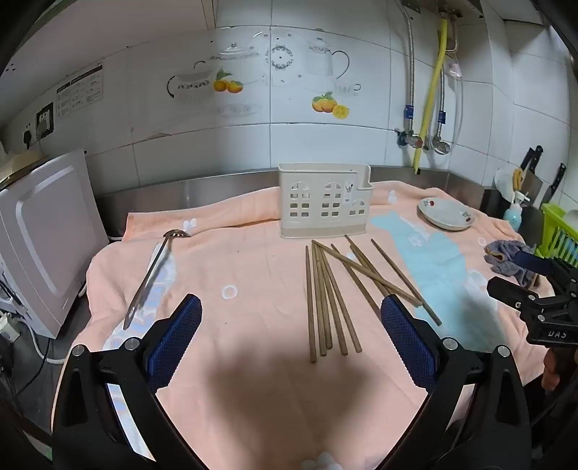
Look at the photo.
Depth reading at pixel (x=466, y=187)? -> Pixel (x=466, y=187) sits about 57.4 cm away.
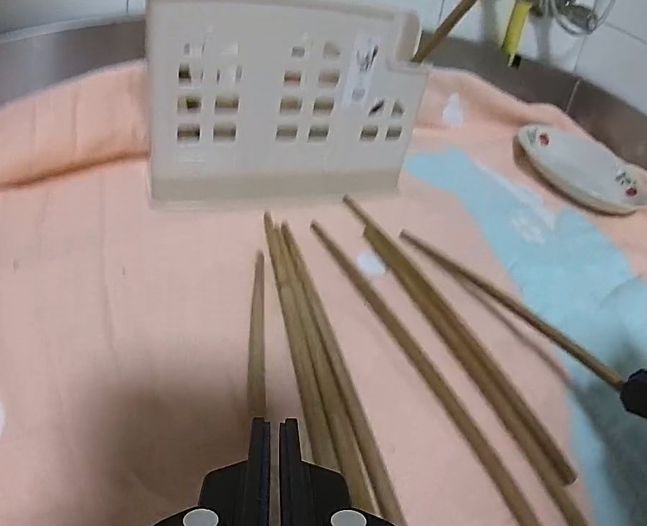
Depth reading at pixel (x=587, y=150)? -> Pixel (x=587, y=150) sits about 52.0 cm away.
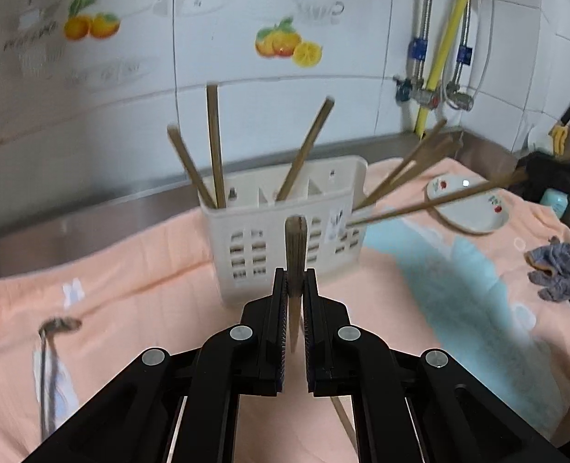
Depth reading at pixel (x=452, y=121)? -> Pixel (x=452, y=121) sits about 56.7 cm away.
